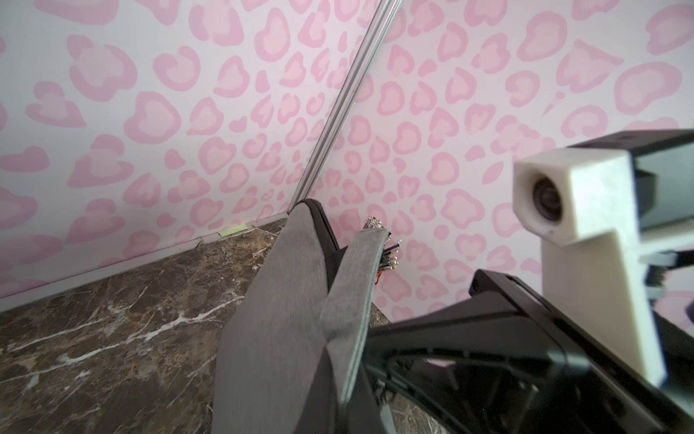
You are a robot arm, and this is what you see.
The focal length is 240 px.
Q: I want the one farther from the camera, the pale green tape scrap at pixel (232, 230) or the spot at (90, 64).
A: The pale green tape scrap at pixel (232, 230), by depth.
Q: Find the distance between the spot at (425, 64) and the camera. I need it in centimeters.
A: About 53.9 cm.
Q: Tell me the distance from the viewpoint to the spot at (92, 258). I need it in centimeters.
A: Around 39.7 cm.
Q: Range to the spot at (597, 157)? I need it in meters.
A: 0.085 m or so.
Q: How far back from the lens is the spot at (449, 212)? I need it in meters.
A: Its depth is about 0.575 m.
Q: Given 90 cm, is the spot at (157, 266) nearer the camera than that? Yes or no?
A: yes
